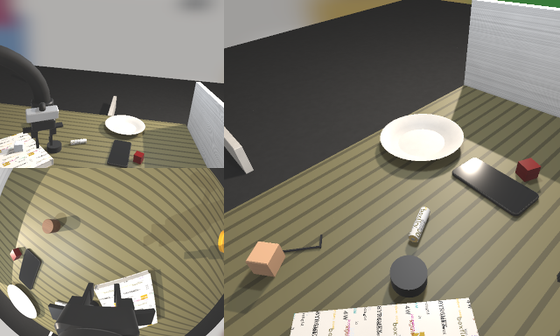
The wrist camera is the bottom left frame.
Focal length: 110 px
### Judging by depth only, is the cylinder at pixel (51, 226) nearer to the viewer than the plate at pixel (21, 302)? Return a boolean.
True

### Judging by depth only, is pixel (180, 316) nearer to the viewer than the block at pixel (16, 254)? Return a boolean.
False

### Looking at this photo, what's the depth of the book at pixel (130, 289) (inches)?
10.7 inches

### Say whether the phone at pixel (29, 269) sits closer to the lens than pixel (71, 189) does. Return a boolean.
False

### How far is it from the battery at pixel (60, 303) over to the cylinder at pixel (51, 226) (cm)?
25.5 centimeters

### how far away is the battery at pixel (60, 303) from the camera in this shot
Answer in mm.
304 millimeters

